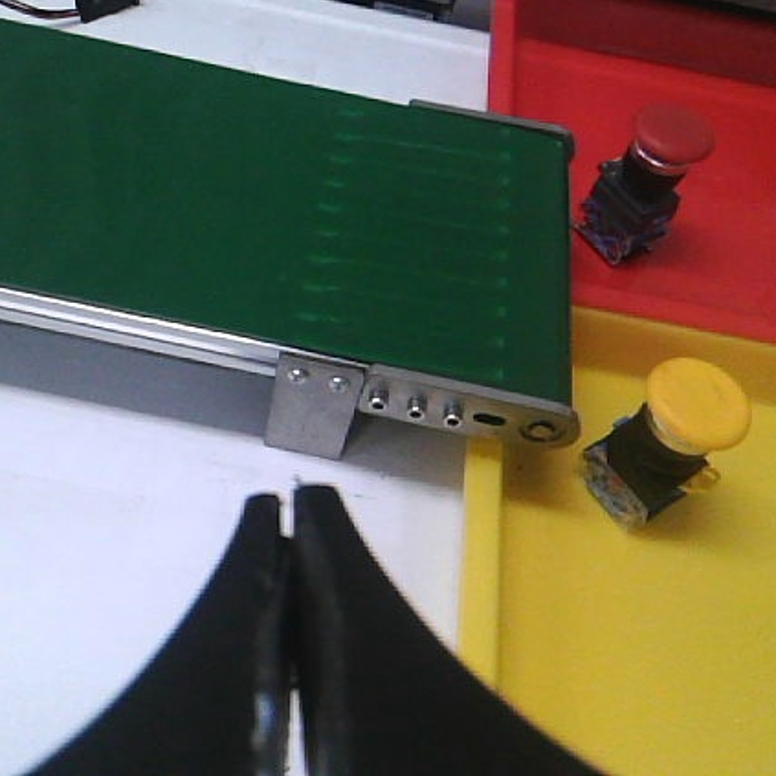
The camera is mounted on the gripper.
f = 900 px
Question: Estimate the red-capped button at (676,134)'s real width, not how big it looks in the image. Measure in inches.
Answer: 1.4 inches

Question: Need the closer of the red tray at (769,252) and the red-capped button at (676,134) to the camera.
Answer: The red-capped button

Question: What is the distance between the camera and the yellow tray at (699,642) (inches)?
Answer: 13.9 inches

Question: Next, the distance between the yellow tray at (699,642) and the red tray at (769,252). Measure in inches.
Answer: 8.9 inches

